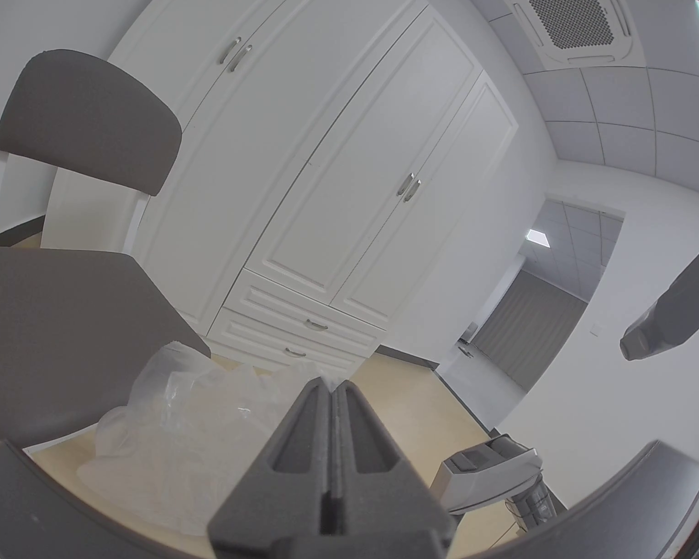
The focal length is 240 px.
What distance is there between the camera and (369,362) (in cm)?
185.1

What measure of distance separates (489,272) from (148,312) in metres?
2.612

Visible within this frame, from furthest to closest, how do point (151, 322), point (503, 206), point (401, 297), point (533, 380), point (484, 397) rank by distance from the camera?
point (533, 380), point (484, 397), point (503, 206), point (401, 297), point (151, 322)

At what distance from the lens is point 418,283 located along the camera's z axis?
1157 mm

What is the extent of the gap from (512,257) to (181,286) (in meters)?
2.843

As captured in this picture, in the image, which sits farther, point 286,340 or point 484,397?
point 484,397

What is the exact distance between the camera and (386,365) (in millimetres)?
2000

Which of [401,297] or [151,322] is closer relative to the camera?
[151,322]

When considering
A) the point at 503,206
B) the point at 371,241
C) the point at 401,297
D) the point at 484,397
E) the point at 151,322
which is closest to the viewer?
the point at 151,322

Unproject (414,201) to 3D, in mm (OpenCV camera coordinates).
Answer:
(277, -323, 954)

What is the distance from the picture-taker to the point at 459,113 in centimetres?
84.2

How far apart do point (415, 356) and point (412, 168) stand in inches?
77.54

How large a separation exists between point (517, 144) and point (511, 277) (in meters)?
4.739

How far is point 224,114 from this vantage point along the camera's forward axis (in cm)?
56.4

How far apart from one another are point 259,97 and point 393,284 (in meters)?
0.921

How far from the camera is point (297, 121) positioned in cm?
65.8

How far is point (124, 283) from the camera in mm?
354

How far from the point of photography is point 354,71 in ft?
2.093

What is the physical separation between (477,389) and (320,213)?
11.000ft

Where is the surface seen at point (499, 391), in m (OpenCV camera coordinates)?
(2.586, 1.950, 3.531)

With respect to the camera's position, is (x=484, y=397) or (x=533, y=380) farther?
(x=533, y=380)

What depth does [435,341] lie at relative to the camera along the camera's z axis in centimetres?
237.0

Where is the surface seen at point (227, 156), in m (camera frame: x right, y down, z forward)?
(-0.384, -0.388, 0.627)
